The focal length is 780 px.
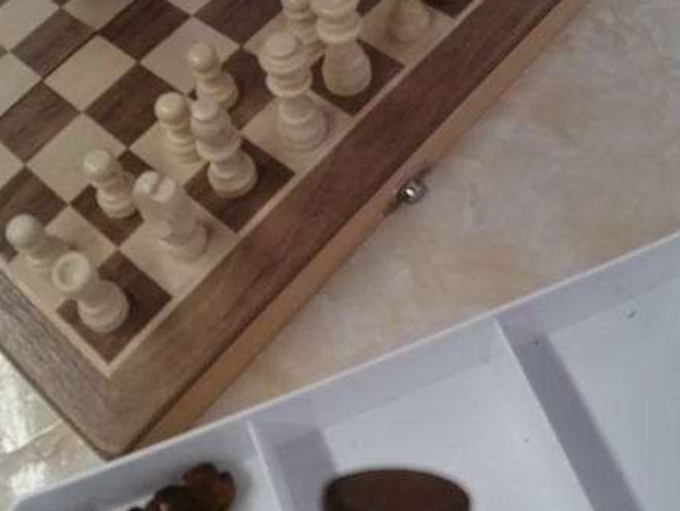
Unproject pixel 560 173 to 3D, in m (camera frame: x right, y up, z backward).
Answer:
(0.084, 0.032, -0.292)

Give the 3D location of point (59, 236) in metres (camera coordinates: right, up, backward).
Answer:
(-0.102, 0.007, -0.276)

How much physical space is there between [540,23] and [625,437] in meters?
0.17

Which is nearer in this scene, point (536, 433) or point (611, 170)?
point (536, 433)

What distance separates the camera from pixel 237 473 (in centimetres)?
25.1

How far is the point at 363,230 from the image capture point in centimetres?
28.2

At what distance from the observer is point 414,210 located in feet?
0.96

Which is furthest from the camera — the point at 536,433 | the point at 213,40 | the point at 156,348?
the point at 213,40

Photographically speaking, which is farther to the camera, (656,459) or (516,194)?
(516,194)

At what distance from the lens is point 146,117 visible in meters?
0.30

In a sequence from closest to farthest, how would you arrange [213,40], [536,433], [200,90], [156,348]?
[536,433], [156,348], [200,90], [213,40]

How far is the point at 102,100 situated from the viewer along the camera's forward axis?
0.994ft

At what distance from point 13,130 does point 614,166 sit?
0.782 ft

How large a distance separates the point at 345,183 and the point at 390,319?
0.05 metres

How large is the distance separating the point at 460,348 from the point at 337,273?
0.06 meters

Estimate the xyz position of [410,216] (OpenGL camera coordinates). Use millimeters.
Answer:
(26, 15, -291)

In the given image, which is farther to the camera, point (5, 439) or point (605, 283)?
point (5, 439)

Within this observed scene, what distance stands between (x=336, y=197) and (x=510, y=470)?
108 millimetres

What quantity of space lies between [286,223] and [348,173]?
28 millimetres

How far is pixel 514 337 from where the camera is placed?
0.828 ft

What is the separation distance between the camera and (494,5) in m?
0.30

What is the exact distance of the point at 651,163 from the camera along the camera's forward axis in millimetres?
289

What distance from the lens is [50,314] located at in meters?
0.26
